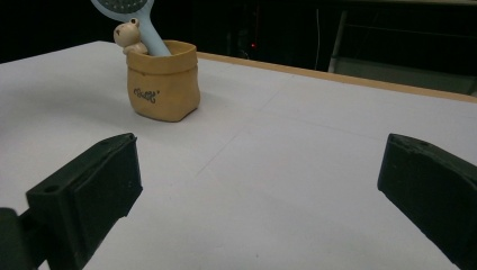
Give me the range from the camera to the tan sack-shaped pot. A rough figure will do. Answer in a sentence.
It's roughly 26 cm from the lens.
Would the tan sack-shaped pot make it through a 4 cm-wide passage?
no
